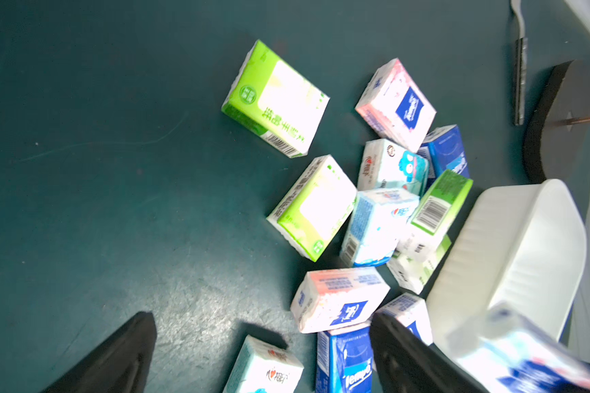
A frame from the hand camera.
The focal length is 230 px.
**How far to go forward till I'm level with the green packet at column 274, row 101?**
12 centimeters.

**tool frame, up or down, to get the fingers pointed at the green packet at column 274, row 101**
Up.

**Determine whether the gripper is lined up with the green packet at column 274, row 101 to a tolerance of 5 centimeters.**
No.

